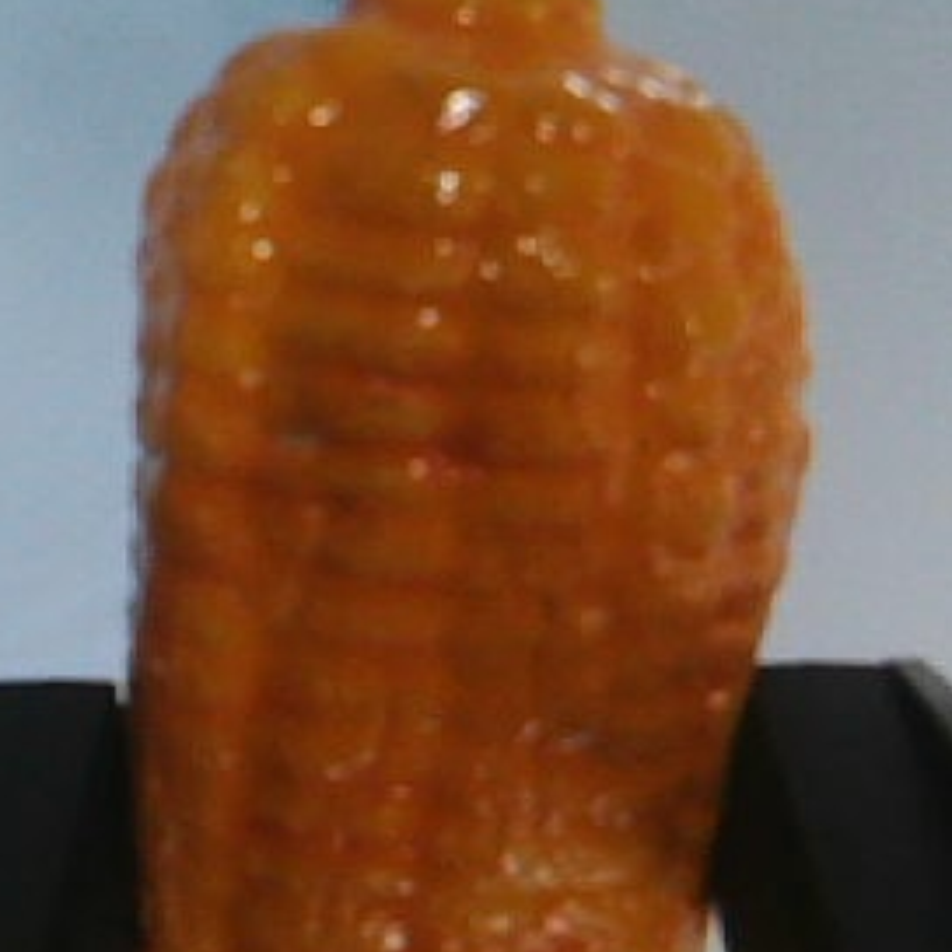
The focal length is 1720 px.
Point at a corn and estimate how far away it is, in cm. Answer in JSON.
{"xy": [477, 439], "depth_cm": 9.7}
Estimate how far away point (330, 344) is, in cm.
9.7
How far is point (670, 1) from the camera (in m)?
0.262
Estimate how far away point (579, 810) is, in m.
0.102
